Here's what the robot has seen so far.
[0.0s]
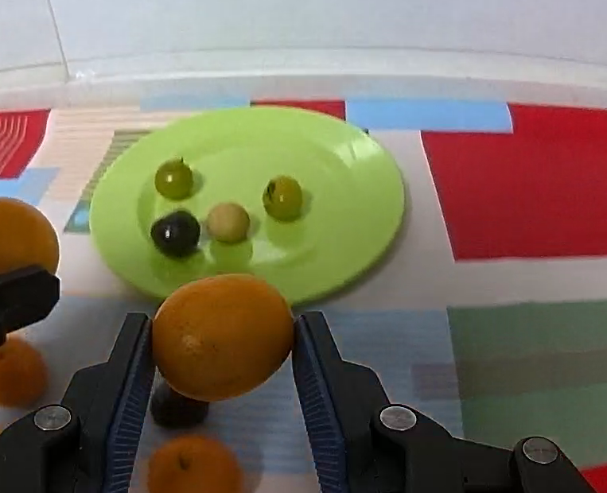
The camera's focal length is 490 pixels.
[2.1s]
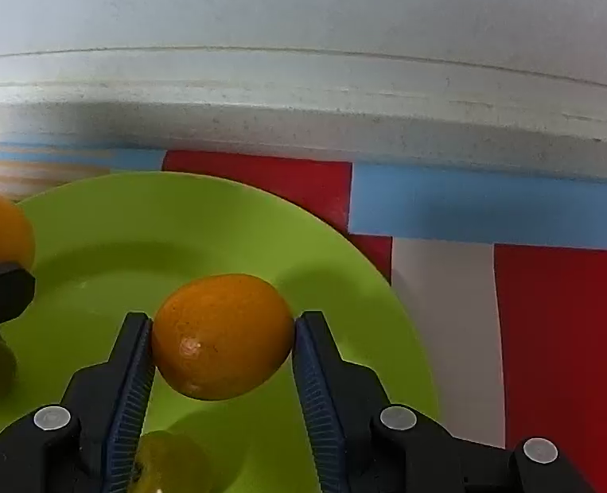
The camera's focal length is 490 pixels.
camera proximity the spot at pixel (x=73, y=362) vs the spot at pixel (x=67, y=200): The spot at pixel (x=73, y=362)
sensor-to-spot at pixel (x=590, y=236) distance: 202 millimetres
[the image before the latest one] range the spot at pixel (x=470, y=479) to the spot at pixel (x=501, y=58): 424 millimetres
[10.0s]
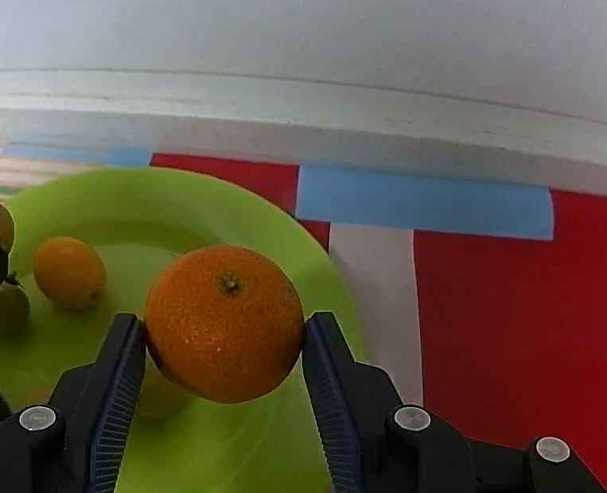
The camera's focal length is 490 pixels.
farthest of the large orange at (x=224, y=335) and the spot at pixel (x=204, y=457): The spot at pixel (x=204, y=457)
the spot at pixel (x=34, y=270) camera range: 200 millimetres
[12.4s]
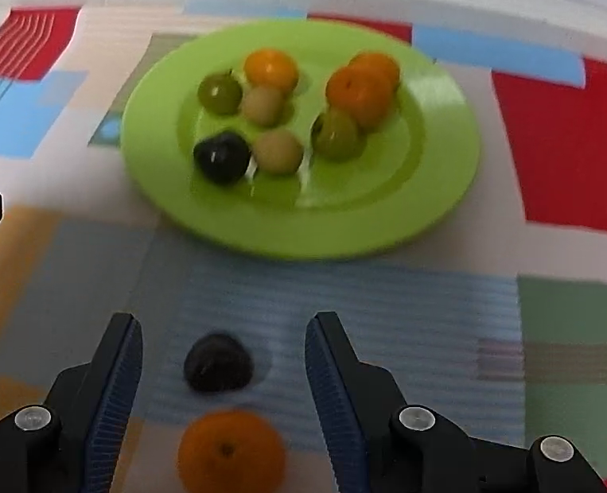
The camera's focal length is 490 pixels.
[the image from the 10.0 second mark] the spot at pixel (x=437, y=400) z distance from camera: 206 millimetres
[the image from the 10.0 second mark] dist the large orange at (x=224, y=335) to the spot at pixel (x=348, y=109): 184 millimetres
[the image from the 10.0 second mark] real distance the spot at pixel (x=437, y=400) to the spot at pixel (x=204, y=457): 102 millimetres
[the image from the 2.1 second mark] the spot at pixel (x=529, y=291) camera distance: 193 millimetres
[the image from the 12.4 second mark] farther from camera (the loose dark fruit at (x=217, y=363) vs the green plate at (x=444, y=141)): The green plate
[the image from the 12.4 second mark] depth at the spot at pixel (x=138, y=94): 291 millimetres
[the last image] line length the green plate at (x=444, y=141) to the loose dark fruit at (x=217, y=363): 185 millimetres
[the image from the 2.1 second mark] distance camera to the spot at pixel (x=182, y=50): 197 millimetres
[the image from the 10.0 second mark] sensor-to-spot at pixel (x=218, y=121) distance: 260 millimetres
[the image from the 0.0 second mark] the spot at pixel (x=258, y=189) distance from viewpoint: 355 millimetres
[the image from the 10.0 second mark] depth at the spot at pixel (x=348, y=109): 261 millimetres
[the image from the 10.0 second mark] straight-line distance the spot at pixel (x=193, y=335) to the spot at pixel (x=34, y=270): 133 millimetres
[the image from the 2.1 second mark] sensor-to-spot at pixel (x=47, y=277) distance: 184 millimetres
